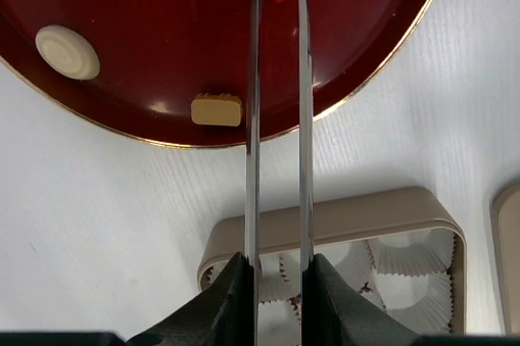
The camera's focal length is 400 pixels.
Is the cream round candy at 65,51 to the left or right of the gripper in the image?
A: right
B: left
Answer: B: left
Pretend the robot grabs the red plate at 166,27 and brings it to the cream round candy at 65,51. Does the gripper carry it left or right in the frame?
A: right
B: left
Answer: B: left
